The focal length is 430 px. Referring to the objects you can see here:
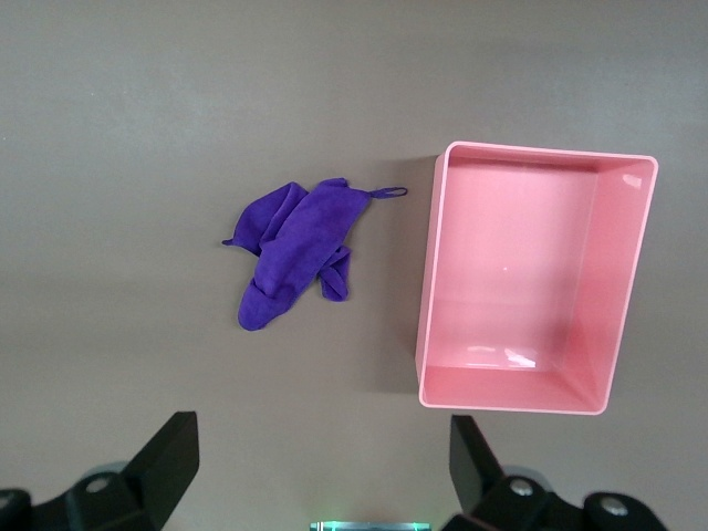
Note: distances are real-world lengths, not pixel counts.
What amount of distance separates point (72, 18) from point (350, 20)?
0.341 metres

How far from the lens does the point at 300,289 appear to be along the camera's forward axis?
581 mm

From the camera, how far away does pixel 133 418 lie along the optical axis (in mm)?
638

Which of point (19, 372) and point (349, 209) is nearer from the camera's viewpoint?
point (349, 209)

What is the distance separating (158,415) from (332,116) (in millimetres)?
502

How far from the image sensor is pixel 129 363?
2.032 feet

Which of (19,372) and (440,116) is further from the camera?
(19,372)

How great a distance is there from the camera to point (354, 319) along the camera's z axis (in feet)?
2.007

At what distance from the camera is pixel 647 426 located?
0.654 m

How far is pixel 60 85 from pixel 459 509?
83.4cm

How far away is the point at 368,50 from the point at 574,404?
523mm

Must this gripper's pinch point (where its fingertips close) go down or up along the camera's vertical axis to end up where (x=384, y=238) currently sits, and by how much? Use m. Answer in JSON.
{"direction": "up", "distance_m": 0.099}

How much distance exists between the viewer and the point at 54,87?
1.765ft

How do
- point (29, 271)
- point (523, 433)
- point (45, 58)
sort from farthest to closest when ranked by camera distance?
point (523, 433) → point (29, 271) → point (45, 58)

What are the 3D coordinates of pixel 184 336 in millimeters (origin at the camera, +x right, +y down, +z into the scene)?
(-248, 100, 613)

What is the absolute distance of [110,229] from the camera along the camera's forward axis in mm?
577

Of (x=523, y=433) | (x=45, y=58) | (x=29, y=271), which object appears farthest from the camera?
(x=523, y=433)

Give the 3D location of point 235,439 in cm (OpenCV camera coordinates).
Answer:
(-18.5, 26.3, 64.9)

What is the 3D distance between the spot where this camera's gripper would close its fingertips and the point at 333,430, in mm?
520

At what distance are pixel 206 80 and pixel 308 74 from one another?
129mm

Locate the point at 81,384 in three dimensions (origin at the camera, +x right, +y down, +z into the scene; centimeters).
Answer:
(-40.6, 17.3, 62.5)

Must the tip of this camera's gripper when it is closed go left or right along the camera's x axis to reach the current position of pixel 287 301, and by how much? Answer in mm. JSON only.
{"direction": "left", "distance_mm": 83}

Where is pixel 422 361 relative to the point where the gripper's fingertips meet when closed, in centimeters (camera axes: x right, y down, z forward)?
(9.3, 5.9, 37.6)

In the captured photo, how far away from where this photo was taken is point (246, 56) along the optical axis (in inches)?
21.04

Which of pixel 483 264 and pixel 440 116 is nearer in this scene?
pixel 440 116

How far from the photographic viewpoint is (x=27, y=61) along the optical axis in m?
0.531

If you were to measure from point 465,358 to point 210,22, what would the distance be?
56.2 cm
